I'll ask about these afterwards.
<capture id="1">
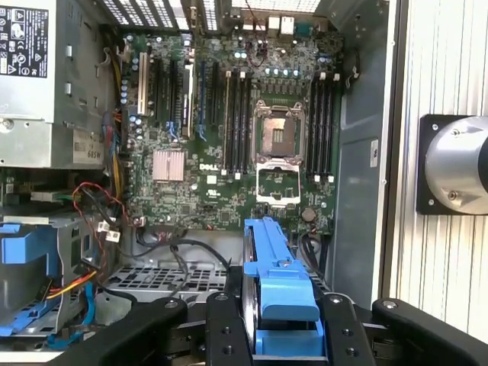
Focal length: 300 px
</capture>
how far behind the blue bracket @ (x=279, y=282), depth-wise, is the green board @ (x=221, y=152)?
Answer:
About 13.5 inches further away.
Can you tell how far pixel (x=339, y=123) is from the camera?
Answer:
Roughly 17.9 inches.
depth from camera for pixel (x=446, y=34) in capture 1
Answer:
About 18.8 inches.
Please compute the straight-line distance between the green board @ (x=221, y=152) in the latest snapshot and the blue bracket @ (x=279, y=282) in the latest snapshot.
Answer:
Estimated: 14.0 inches.
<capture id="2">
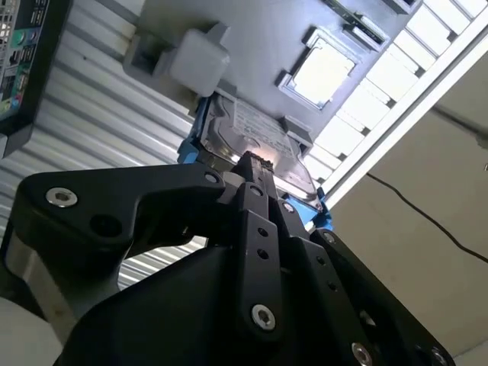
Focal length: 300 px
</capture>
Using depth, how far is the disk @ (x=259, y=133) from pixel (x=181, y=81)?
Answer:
Close to 3.6 inches.
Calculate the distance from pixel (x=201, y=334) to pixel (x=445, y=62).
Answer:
Looks like 14.5 inches.
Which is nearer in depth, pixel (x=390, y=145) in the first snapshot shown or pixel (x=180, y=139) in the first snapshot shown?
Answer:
That's pixel (x=390, y=145) in the first snapshot shown.
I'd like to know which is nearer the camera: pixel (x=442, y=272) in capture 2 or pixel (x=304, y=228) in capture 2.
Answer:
Pixel (x=304, y=228) in capture 2, I think.
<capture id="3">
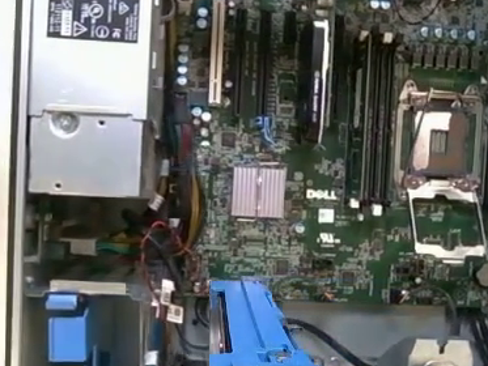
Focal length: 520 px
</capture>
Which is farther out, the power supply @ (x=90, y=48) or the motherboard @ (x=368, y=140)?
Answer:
The motherboard is farther.
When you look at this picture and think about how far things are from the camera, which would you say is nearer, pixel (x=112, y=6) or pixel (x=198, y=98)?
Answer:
Going with pixel (x=112, y=6).
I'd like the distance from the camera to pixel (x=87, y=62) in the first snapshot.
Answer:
About 13.8 inches from the camera.
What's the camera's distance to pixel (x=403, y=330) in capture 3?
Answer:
18.6 inches from the camera.
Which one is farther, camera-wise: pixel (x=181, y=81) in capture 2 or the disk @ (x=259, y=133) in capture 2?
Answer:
Probably the disk @ (x=259, y=133) in capture 2.
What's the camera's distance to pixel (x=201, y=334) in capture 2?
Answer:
Close to 2.5 inches.
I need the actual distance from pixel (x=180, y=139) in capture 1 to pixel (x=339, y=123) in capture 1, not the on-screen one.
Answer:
About 9.4 inches apart.
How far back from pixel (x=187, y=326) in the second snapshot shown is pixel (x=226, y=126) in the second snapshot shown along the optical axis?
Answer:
6.4 inches.
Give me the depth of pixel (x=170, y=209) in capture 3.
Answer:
16.1 inches or so.
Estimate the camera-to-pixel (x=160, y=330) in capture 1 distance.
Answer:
Roughly 3.8 inches from the viewpoint.
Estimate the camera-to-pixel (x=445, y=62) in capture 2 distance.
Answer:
It's roughly 12.3 inches from the lens.
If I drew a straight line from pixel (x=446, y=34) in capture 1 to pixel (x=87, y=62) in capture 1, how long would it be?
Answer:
They're about 21.0 inches apart.
